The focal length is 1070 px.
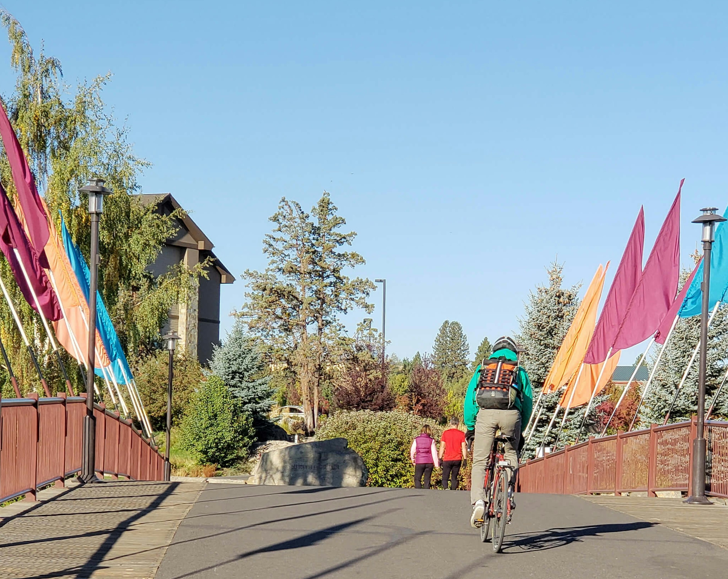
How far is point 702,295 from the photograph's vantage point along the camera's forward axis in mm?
16205

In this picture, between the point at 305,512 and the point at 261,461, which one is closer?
the point at 305,512

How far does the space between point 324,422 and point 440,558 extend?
108 ft

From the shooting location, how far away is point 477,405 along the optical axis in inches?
390

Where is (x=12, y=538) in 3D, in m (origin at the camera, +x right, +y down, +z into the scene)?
(-3.12, 2.21, 9.56)

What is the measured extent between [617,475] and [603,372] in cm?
756

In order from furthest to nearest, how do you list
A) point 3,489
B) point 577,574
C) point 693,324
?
point 693,324, point 3,489, point 577,574

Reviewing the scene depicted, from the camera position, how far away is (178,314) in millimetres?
61793

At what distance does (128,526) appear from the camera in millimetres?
10526

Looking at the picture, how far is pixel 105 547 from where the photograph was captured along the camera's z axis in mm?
9210

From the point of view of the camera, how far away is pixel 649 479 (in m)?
17.2

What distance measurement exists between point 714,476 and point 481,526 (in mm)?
6138

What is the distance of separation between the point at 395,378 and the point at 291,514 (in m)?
55.1

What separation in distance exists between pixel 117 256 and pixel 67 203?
285 cm

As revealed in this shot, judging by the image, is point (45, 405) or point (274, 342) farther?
point (274, 342)

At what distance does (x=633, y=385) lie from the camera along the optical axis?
197 feet

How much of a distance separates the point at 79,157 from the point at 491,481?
2549 centimetres

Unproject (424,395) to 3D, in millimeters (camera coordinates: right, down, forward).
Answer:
(3245, 5737, 57211)

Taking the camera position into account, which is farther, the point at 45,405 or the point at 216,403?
the point at 216,403

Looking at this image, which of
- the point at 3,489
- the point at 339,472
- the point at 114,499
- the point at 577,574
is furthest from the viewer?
the point at 339,472

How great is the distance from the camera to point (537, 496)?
1564 cm

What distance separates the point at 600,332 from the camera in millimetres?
25301

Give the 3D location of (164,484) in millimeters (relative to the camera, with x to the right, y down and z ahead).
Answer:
(-2866, 2811, 15437)
